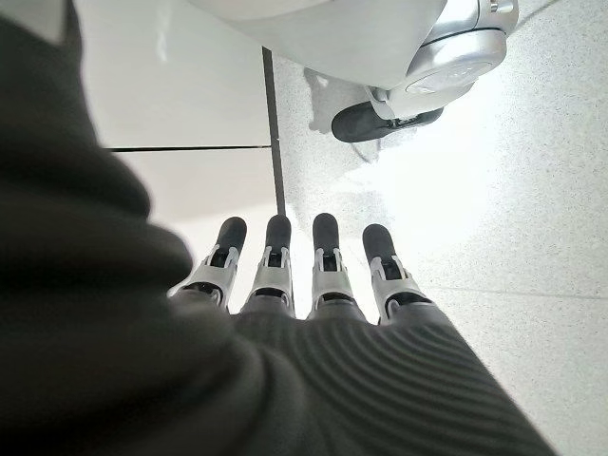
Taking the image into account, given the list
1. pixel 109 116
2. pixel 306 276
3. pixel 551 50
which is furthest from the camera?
pixel 306 276

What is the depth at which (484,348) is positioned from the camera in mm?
556

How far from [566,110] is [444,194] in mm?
201

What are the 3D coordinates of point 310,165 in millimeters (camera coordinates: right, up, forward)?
(63, 136, 600)

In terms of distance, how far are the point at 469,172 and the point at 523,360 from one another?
0.37 m

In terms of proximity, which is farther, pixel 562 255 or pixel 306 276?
pixel 306 276

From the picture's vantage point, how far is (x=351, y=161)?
567 millimetres

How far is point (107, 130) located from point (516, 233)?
60.7 centimetres

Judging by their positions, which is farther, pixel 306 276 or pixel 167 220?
pixel 306 276

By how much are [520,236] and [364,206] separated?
10.34 inches

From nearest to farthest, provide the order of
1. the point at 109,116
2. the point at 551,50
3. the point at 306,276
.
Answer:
the point at 109,116 < the point at 551,50 < the point at 306,276

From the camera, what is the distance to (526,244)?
48.5 centimetres

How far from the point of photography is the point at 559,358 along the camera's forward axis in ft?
1.66

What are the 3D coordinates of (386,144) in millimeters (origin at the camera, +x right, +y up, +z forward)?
(199, 160, 536)

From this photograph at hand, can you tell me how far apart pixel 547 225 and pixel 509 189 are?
0.08 meters

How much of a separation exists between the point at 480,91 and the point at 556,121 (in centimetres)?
11.8

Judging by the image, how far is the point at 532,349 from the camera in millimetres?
520

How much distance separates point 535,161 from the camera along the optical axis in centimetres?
45.2

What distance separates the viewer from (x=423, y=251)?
558mm

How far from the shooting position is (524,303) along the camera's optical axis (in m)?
0.51

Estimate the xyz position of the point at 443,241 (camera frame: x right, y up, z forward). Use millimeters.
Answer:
(308, -22, 538)

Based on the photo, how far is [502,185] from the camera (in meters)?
0.48

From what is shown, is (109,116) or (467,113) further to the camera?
(467,113)
